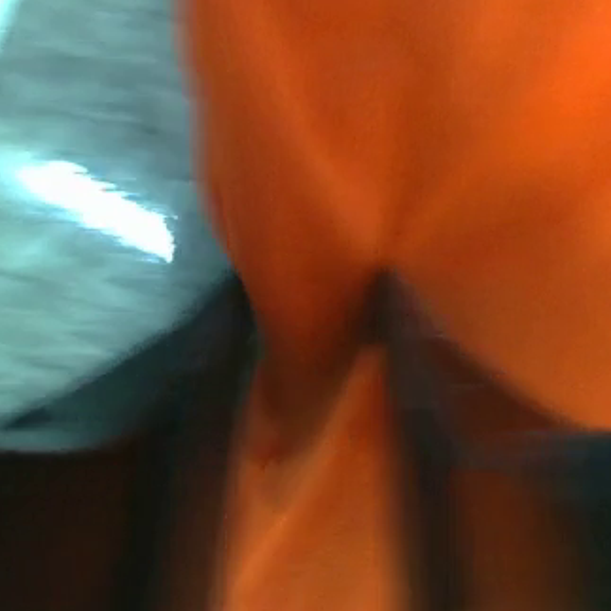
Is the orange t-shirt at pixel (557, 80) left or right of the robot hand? Right
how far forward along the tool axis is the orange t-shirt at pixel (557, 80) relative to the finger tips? About 0.020 m
